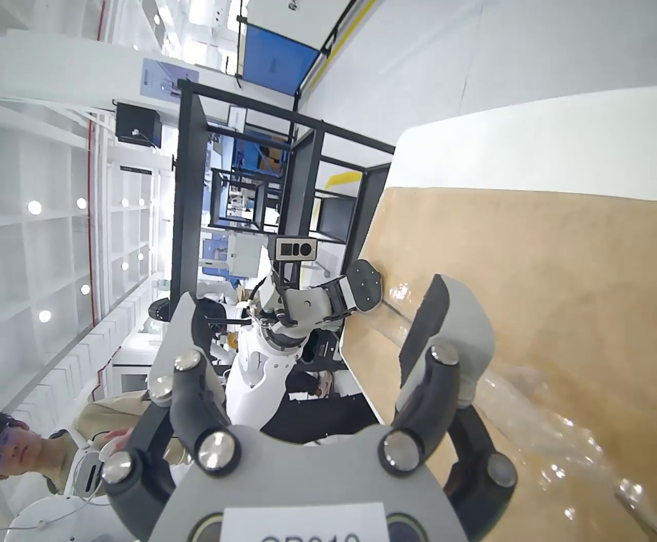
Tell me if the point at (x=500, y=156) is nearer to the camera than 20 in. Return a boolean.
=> true
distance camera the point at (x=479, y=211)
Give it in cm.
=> Estimated at 17.7 cm.
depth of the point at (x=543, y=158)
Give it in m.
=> It's roughly 0.278 m from the lens.
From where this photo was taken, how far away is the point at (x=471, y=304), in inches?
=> That's 3.3 in.
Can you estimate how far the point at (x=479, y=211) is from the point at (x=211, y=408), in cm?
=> Somewhere around 19.9 cm.
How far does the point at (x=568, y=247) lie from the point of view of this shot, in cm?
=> It's roughly 12.3 cm from the lens.
